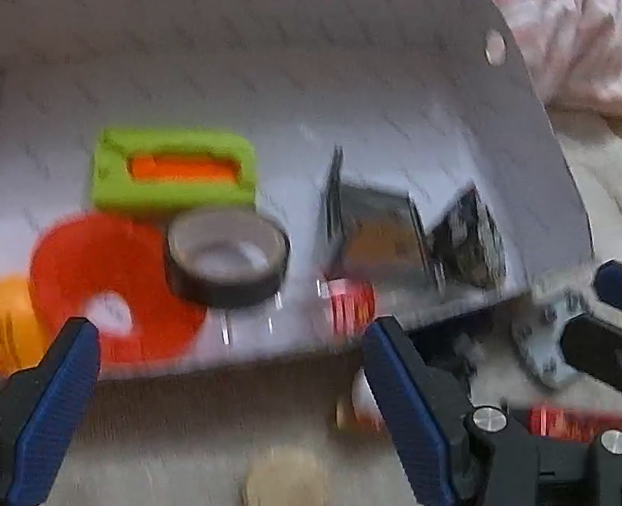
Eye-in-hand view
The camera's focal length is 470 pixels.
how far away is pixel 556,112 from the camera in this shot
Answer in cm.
39.2
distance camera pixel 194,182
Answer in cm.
19.2
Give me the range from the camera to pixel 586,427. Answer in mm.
192
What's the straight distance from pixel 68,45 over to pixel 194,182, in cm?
10.4
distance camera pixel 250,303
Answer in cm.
16.3
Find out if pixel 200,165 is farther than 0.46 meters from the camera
No.
